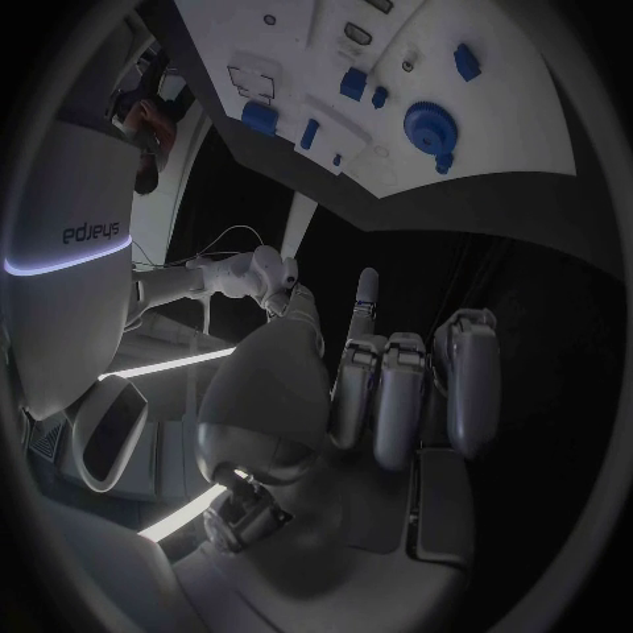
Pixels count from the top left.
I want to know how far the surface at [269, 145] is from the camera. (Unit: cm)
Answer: About 34.8 cm
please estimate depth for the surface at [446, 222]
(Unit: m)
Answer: About 0.261 m
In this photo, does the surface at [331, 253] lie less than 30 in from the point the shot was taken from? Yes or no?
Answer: No
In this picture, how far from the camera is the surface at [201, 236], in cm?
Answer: About 118.0 cm
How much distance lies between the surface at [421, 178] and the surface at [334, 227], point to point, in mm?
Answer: About 1045 mm
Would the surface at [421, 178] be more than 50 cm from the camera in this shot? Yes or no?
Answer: No
